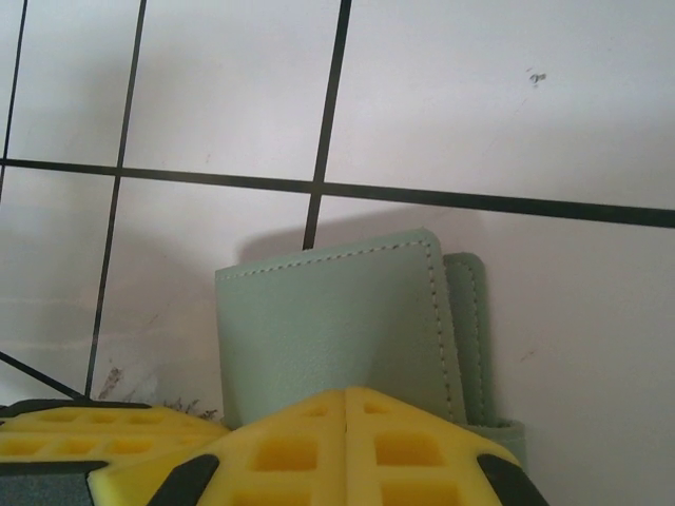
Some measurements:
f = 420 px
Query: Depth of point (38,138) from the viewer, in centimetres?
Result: 20.7 cm
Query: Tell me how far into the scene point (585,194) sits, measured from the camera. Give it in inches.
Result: 3.8 in
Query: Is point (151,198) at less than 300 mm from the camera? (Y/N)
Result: Y
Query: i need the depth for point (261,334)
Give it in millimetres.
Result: 117 mm
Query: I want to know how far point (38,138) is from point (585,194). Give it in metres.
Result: 0.240 m
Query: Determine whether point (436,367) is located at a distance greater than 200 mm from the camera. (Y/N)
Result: N
